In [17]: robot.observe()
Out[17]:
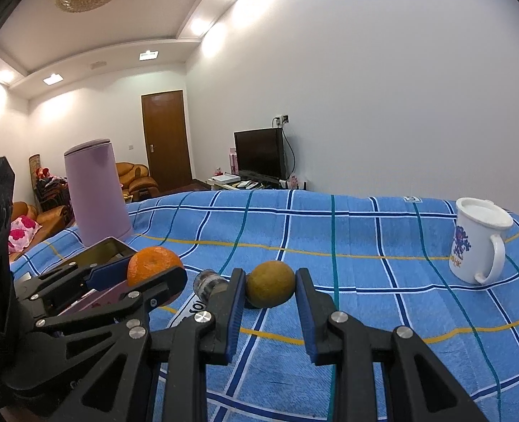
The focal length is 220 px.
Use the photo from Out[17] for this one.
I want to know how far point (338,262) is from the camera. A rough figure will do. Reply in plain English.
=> The camera sees point (338,262) at a depth of 0.3 m.
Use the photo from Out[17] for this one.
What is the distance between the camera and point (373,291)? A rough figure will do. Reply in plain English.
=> The z-distance from the camera to point (373,291) is 0.2 m.
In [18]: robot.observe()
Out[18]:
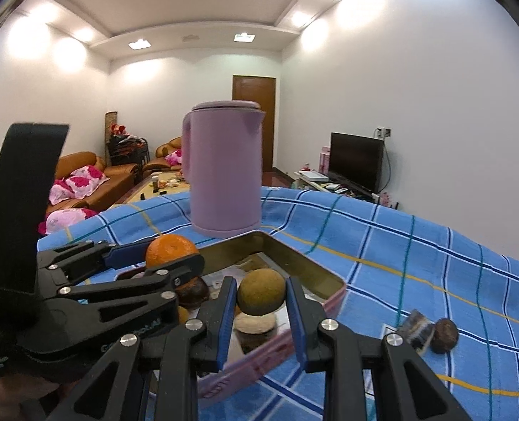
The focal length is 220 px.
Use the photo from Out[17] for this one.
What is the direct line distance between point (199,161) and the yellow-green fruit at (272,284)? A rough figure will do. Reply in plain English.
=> The yellow-green fruit at (272,284) lies at a distance from point (199,161) of about 4.2 m.
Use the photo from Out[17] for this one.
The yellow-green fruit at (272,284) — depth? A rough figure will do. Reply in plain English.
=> Along the camera's viewing axis, the yellow-green fruit at (272,284) is 0.1 m out.
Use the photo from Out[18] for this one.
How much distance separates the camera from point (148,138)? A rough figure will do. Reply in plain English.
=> As far as I can tell, point (148,138) is 3.8 m from the camera.
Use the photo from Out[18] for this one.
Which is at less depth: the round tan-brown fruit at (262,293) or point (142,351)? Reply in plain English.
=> The round tan-brown fruit at (262,293) and point (142,351) differ in depth, and the closer of them is point (142,351).
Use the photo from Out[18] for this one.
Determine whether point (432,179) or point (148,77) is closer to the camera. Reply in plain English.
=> Point (432,179) and point (148,77) differ in depth, and the closer of them is point (432,179).
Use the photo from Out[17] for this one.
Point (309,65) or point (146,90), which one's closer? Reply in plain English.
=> Of point (146,90) and point (309,65), the lower depth value goes to point (309,65).
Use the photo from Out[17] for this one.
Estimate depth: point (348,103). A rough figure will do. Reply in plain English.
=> Point (348,103) appears at a camera distance of 1.3 m.
